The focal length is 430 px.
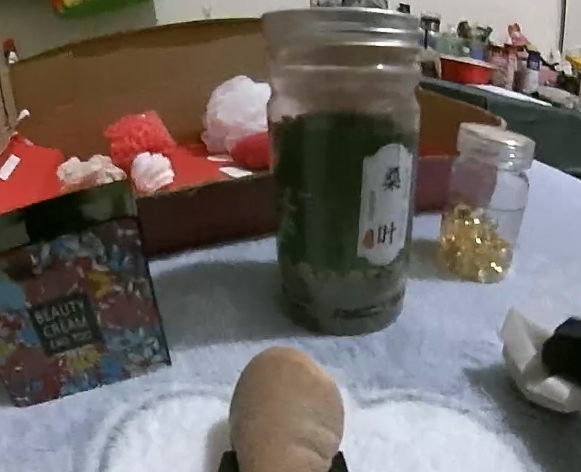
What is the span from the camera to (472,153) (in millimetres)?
200

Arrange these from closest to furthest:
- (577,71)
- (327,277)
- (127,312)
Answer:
(127,312) < (327,277) < (577,71)

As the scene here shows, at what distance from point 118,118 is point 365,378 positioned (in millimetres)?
390

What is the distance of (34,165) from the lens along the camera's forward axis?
352mm

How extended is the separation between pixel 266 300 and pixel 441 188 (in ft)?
0.511

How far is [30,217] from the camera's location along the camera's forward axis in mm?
136

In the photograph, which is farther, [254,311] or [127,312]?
[254,311]

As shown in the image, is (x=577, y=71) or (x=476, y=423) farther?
(x=577, y=71)

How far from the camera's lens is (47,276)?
124 millimetres

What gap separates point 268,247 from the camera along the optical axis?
0.789 ft

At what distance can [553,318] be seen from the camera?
0.609ft

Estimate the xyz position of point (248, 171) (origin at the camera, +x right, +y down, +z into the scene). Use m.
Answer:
(-0.034, -0.054, 0.356)

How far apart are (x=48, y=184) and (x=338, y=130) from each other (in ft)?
0.961

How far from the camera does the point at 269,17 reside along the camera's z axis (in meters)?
0.138

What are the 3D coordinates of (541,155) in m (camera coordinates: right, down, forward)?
(0.634, -0.247, 0.975)

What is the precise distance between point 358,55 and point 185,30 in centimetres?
35.4

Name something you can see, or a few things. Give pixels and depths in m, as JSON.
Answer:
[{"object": "box", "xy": [210, 204], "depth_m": 0.225}]

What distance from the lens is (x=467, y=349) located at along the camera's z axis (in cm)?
16.5
